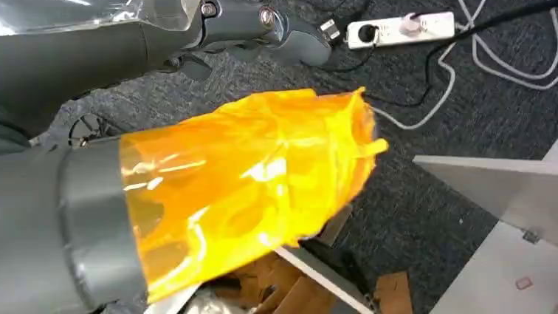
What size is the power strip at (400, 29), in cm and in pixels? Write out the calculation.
True size ≈ 21.3 cm
Endpoints: (347, 36), (455, 23)
Apparent size = sqrt((455 - 347)^2 + (36 - 23)^2) = 109 px
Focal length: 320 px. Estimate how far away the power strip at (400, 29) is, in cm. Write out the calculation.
Depth = focal length * true size / apparent size = 320 * 21.3 / 109 = 62.5 cm
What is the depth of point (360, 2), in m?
0.63
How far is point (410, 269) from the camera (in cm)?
68.6
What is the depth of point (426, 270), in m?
0.69
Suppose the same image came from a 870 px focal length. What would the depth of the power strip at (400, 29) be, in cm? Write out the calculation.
Depth = focal length * true size / apparent size = 870 * 21.3 / 109 = 170.0 cm
